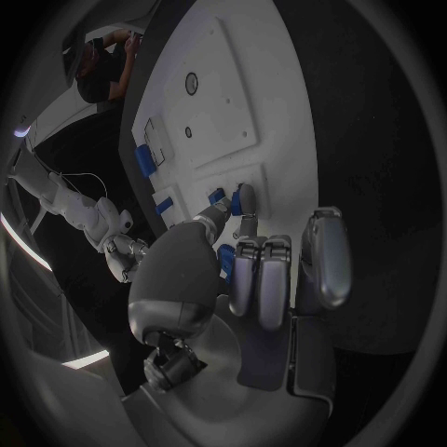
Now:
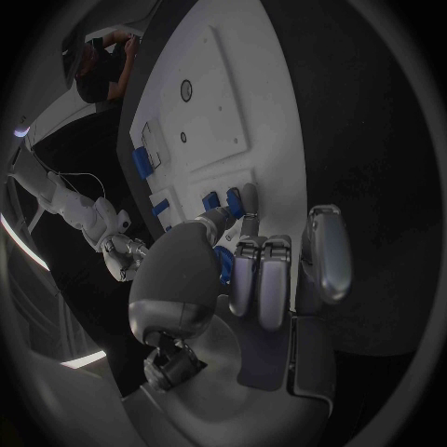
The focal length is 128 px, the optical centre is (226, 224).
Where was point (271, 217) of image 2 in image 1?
[281, 214]
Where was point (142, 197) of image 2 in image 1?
[144, 196]
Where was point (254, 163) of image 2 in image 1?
[264, 157]
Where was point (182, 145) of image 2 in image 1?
[186, 141]
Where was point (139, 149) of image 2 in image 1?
[141, 147]
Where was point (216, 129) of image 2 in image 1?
[223, 123]
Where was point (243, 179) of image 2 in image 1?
[252, 174]
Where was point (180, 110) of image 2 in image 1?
[184, 104]
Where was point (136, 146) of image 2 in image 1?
[138, 144]
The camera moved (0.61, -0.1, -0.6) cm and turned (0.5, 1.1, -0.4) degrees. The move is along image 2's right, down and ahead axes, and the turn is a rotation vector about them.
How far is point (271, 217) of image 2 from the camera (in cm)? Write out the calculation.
In image 1: (281, 214)
Lens distortion: small
With the camera's turn undone = (281, 214) rotated by (-0.5, -1.1, 0.4) degrees = (278, 216)
Parallax in x = 278 − 271 = 7 px, too small to triangulate
Depth ≈ 13.9 cm
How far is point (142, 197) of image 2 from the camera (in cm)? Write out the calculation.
In image 1: (144, 196)
Lens distortion: too large to triangulate
Depth ≈ 45.6 cm
